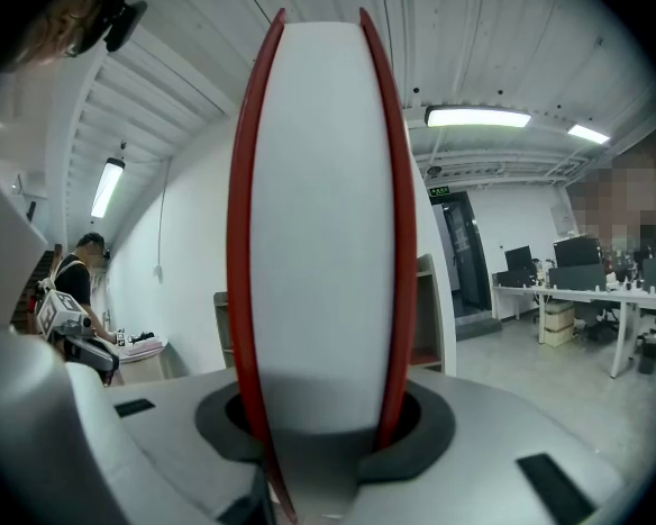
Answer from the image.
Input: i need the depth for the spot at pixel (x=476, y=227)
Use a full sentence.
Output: The z-distance from the camera to the spot at pixel (x=476, y=227) is 2.66 meters.
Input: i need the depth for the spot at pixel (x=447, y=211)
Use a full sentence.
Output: The z-distance from the camera to the spot at pixel (x=447, y=211) is 3.27 meters.
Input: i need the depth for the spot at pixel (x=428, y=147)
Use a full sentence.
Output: The z-distance from the camera to the spot at pixel (x=428, y=147) is 1.90 meters.
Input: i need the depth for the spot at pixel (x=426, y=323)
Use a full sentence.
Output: The z-distance from the camera to the spot at pixel (x=426, y=323) is 0.54 meters.
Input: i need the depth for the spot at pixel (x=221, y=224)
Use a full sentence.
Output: The z-distance from the camera to the spot at pixel (x=221, y=224) is 0.91 meters.
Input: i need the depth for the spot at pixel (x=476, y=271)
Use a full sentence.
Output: The z-distance from the camera to the spot at pixel (x=476, y=271) is 2.69 meters.
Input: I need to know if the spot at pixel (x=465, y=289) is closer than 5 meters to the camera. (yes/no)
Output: yes
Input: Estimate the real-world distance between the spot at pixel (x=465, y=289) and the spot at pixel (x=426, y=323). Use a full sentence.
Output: Measured point to point, the spot at pixel (x=465, y=289) and the spot at pixel (x=426, y=323) are 3.53 meters apart.
